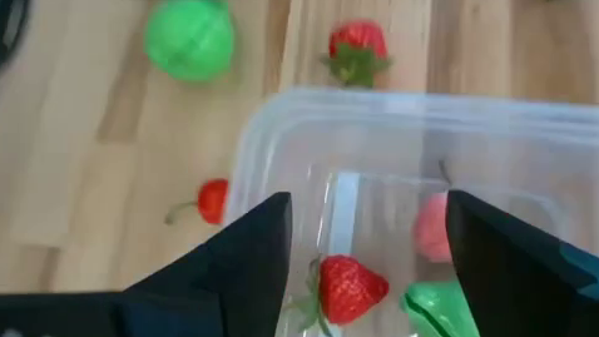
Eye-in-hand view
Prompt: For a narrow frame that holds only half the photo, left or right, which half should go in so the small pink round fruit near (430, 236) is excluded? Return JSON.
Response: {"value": "left"}

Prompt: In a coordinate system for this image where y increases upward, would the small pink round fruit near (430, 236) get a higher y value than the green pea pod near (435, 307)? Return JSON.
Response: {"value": "yes"}

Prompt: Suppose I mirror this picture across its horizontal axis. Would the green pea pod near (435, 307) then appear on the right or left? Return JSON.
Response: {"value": "right"}

